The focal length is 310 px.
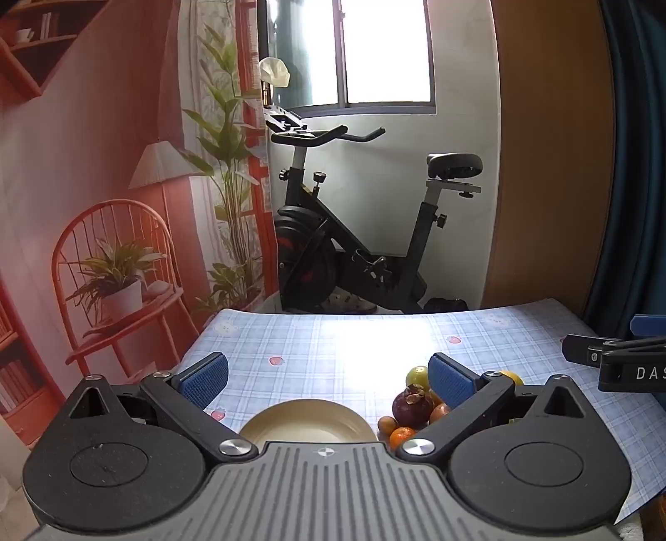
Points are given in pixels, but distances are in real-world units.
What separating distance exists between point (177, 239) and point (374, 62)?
1287 millimetres

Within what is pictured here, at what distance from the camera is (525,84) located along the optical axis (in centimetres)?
51.3

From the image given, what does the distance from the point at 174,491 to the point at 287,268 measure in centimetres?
143.0

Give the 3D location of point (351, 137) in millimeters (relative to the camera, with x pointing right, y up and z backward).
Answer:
(110, 651, -1295)

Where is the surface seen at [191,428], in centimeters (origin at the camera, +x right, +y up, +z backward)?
(-3.3, -3.6, -6.6)

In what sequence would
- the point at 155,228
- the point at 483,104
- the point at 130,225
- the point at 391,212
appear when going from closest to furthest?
the point at 130,225, the point at 155,228, the point at 483,104, the point at 391,212

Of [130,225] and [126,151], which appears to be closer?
[126,151]

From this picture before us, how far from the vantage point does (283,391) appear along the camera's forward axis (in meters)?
0.493

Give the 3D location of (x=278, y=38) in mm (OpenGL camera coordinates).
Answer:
(-292, 1448, -1421)

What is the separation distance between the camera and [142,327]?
82.5 cm

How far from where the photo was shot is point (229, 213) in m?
1.075

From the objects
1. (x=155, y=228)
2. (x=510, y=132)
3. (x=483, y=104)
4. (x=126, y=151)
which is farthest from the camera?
(x=483, y=104)

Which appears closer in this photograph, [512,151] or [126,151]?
[512,151]

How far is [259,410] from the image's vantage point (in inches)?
17.86

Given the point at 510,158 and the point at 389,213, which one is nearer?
the point at 510,158

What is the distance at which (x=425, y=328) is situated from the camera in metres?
0.630

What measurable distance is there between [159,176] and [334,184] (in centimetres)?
91.3

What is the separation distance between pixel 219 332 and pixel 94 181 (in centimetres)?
51.8

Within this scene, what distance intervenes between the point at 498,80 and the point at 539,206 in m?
0.326

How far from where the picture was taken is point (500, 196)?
2.173 feet

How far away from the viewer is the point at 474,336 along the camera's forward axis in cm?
58.9

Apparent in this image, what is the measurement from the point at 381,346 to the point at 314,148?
3.936 ft

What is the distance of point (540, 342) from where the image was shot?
0.537m
